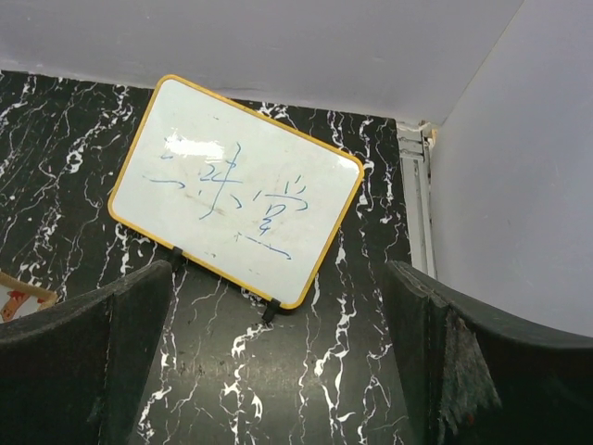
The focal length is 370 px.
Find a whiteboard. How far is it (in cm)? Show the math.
Location: (220, 183)
Edge pixels: (133, 140), (332, 238)
Apparent span = √((332 − 133)² + (238 − 140)²) = 222 px
Physical span ≈ 29.6 cm
Depth = focal length × physical span / apparent span = 370 × 29.6 / 222 = 49.3 cm
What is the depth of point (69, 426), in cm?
7.7
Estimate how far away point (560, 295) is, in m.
0.35
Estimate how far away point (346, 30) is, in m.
0.56
